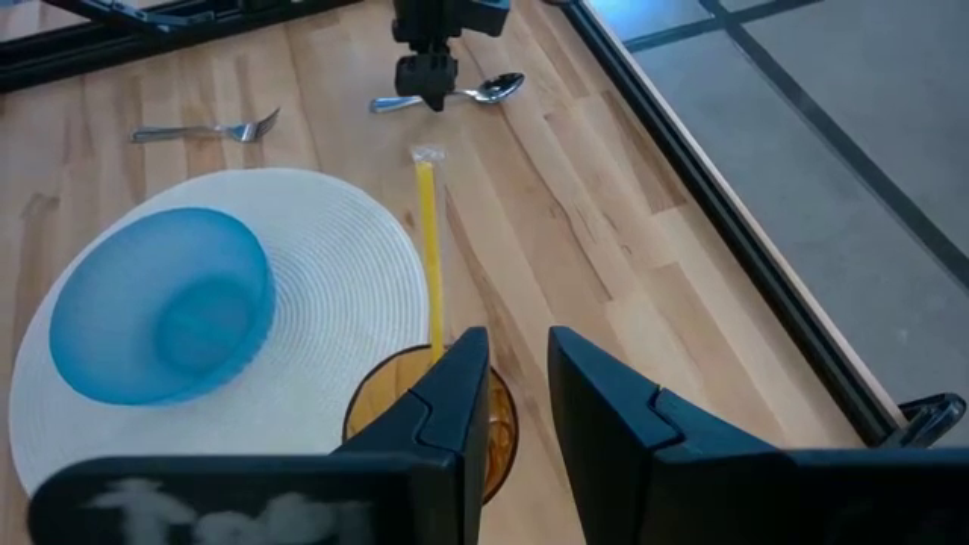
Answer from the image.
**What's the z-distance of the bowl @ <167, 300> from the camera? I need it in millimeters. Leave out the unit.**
450

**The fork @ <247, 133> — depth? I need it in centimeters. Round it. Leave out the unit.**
55

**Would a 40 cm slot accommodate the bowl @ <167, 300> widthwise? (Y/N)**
Y

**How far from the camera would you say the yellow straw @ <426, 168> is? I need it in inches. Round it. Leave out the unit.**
8

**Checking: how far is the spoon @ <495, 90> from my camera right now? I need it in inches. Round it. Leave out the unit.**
22

